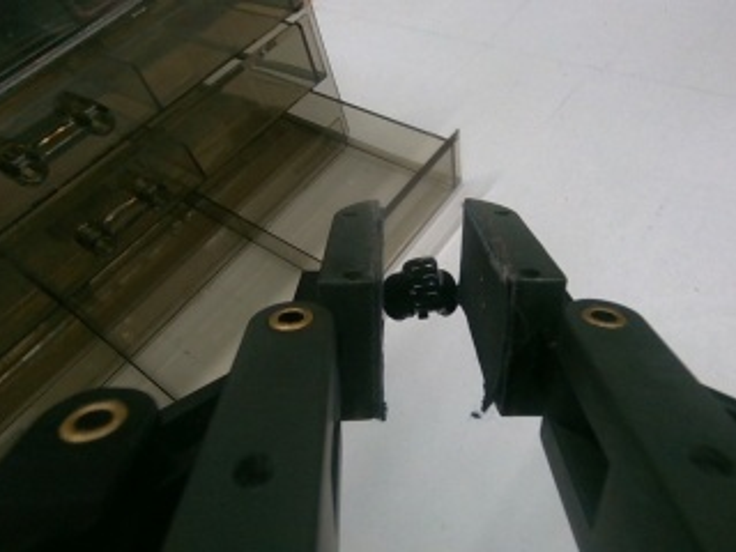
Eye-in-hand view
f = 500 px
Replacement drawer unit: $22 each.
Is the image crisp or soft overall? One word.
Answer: Soft
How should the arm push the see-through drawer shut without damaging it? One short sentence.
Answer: Push its front panel gently and squarely so the thin plastic doesn't crack or jam.
distance camera the open drawer seen at (369, 173)
[inches]
Answer: 9.7
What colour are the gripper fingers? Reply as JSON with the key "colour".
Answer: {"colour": "black"}
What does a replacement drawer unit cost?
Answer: $22 each
